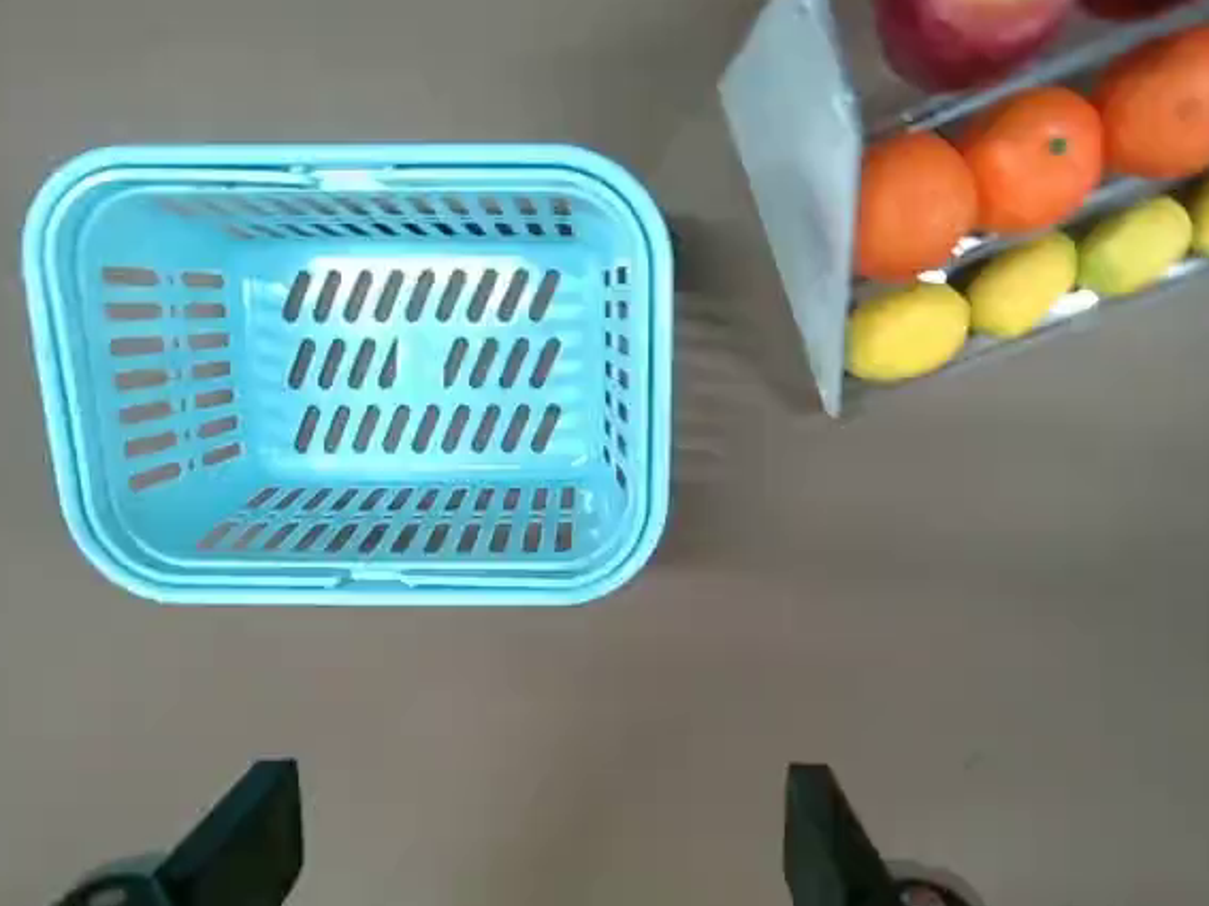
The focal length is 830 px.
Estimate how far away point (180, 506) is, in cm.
50.3
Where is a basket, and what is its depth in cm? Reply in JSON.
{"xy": [344, 165], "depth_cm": 39.9}
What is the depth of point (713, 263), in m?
0.58
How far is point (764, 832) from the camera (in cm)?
68.4
